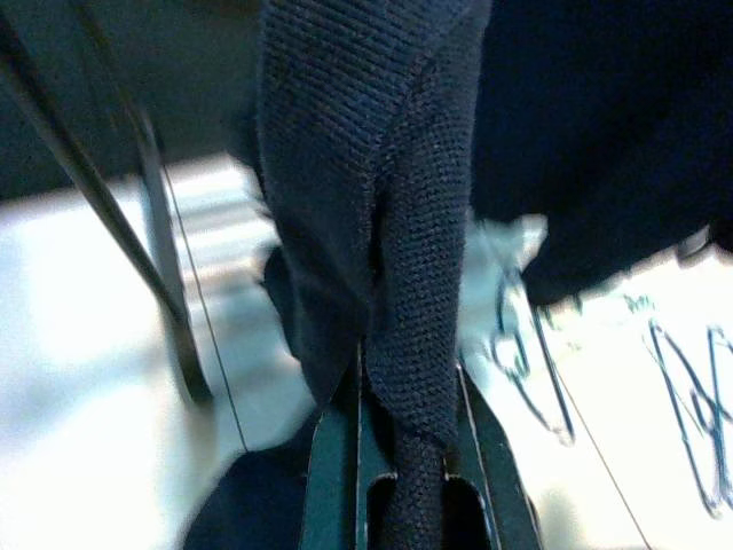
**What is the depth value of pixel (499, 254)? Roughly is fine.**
0.93 m

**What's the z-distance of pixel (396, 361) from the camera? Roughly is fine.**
0.07 m

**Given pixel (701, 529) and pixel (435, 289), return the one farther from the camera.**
pixel (701, 529)

